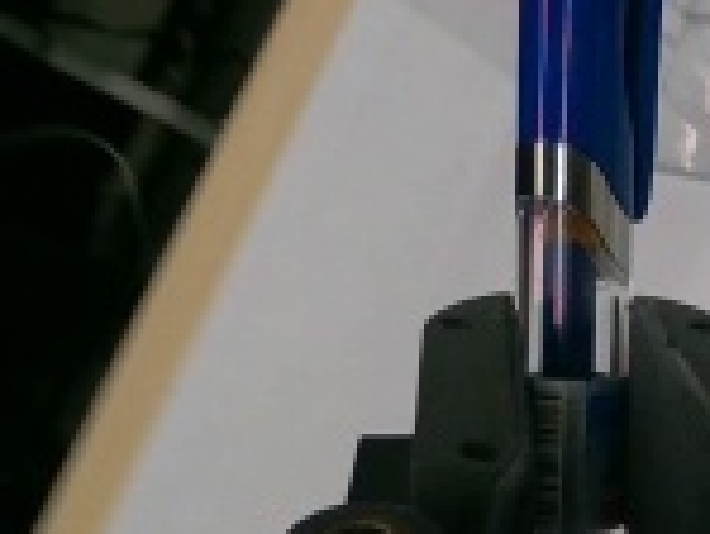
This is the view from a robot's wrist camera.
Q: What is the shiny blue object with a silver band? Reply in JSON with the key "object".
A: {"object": "pen"}
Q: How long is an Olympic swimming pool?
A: An Olympic swimming pool is 50 metres long.
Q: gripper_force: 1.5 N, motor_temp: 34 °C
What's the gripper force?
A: 1.5 N
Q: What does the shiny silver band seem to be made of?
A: Metal
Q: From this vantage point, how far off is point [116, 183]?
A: I'd say 177.5 cm.
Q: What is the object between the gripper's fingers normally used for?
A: Writing
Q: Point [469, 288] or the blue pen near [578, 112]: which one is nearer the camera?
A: It's the blue pen near [578, 112].
